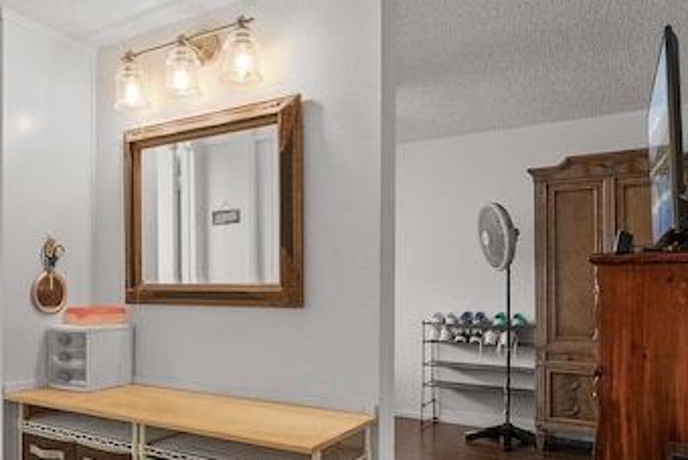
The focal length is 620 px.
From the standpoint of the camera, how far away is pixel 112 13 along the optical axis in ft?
7.96

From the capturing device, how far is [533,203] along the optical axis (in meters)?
5.43

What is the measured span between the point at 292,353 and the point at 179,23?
1378mm

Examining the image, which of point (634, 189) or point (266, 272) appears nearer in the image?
point (266, 272)

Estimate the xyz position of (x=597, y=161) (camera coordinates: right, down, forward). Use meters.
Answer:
(1.74, -0.46, 4.87)

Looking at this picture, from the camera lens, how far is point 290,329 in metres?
2.15

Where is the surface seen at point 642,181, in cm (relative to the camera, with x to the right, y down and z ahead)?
(197, -30, 474)

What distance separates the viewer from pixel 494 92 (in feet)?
15.0

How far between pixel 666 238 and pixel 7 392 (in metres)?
2.73

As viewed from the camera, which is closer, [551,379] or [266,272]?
[266,272]

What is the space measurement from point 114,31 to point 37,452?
1733 millimetres

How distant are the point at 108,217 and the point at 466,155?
380 centimetres

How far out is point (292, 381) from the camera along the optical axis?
212 cm

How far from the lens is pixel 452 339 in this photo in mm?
5538

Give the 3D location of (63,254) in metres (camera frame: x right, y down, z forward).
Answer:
(-1.19, 0.10, 2.48)

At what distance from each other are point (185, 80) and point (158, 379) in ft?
3.85

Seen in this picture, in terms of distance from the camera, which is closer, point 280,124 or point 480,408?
point 280,124

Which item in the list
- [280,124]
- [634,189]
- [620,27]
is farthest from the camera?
[634,189]

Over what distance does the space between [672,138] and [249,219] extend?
1.62 metres

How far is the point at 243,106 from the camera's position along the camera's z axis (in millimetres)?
2299

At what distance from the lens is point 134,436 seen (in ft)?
6.09

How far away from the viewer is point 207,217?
238cm

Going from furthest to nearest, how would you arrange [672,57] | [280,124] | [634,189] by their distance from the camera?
[634,189], [672,57], [280,124]
